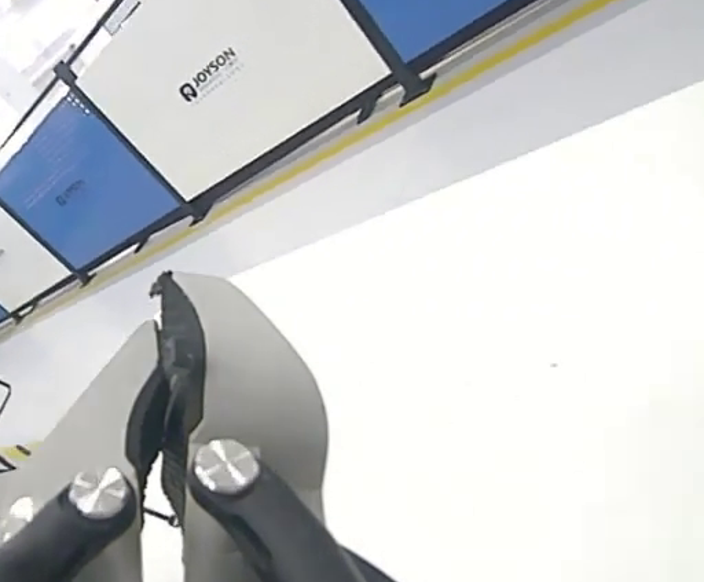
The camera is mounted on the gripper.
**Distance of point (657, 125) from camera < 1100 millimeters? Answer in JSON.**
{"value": true}

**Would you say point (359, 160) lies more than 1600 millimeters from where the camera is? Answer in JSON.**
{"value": true}

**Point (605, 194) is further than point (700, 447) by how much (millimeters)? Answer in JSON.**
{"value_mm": 149}

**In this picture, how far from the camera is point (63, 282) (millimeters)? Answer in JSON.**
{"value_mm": 4001}

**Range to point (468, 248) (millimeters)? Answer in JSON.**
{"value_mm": 487}

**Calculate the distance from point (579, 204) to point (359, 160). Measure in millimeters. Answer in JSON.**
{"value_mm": 2060}

